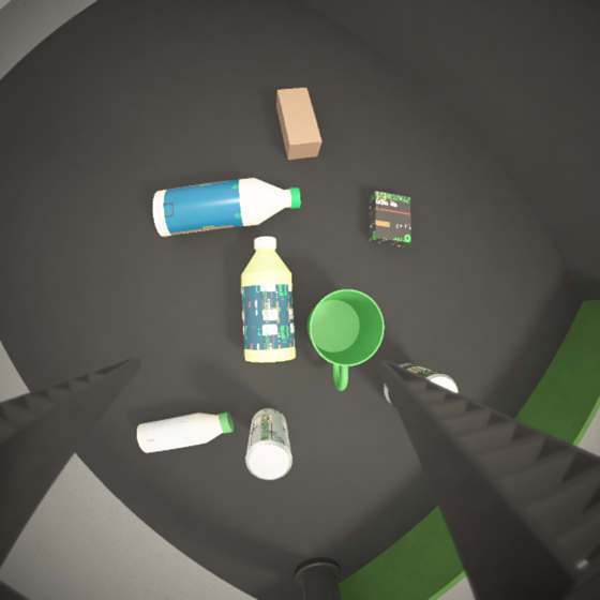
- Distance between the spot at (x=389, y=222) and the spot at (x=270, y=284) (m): 0.211
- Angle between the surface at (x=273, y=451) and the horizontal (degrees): 2
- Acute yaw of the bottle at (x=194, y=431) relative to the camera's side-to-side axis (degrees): 15
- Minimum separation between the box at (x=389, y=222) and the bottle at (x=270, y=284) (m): 0.139
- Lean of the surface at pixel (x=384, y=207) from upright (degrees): 90
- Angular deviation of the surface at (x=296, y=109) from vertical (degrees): 90
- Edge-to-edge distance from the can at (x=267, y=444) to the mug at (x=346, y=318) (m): 0.089
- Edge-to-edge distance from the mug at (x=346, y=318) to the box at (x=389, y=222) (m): 0.101
